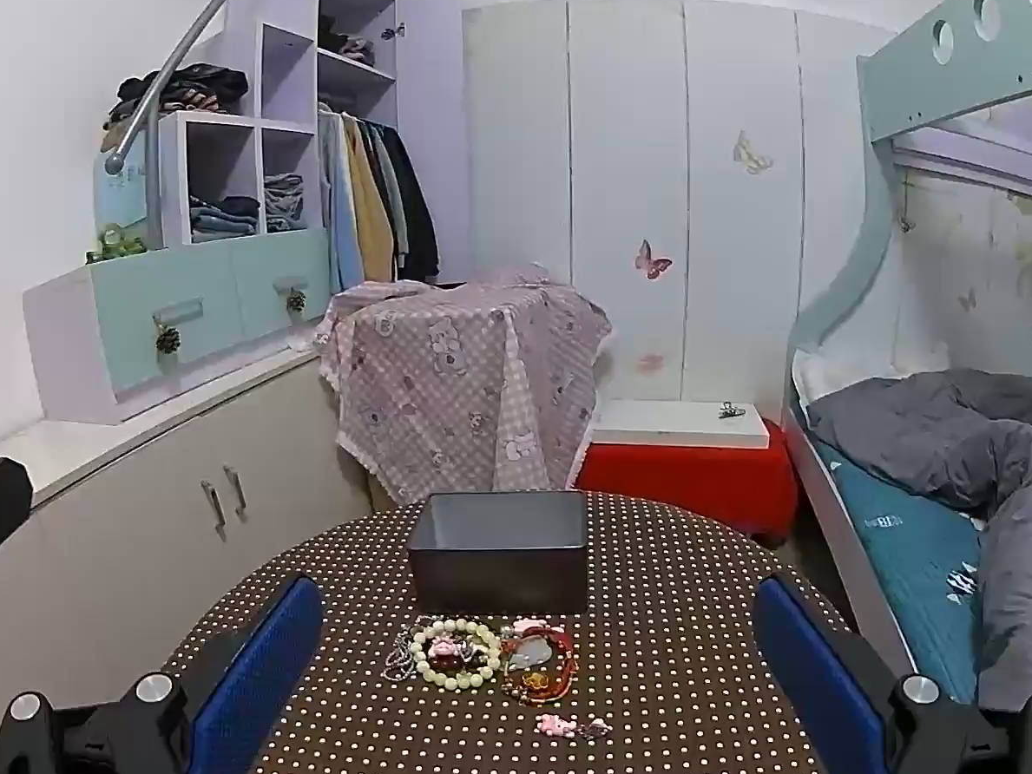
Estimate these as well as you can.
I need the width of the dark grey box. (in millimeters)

The dark grey box: about 140 millimetres.

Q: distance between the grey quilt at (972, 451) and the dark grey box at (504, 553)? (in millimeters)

It comes to 1113 millimetres.

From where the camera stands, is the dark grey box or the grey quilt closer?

Should be the dark grey box.

